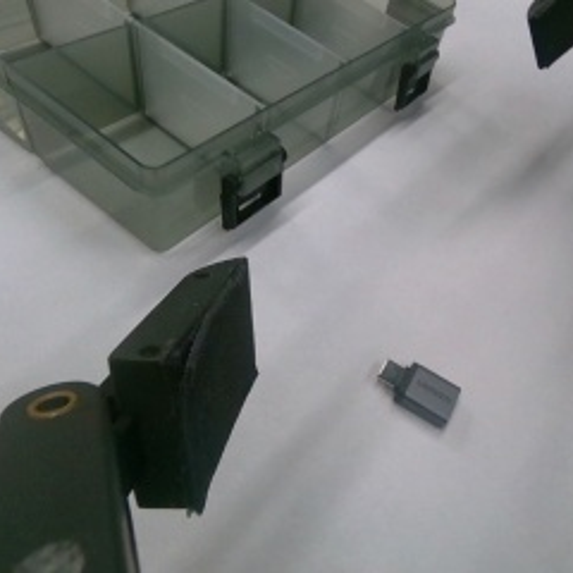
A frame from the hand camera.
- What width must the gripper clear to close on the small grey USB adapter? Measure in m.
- 0.014 m
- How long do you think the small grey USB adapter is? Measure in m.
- 0.025 m
